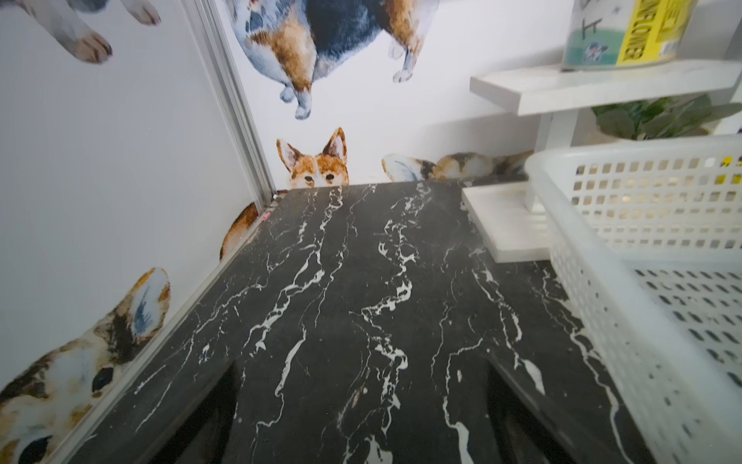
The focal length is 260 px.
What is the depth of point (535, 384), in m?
0.187
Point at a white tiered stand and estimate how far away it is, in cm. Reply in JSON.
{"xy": [582, 86], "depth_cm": 19.8}
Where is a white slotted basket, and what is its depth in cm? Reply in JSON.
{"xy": [650, 208], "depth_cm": 23.0}
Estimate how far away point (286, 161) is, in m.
0.544
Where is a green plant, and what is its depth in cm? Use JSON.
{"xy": [650, 116], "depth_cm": 27.3}
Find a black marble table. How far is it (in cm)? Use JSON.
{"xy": [341, 261], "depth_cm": 33.1}
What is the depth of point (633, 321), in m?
0.108
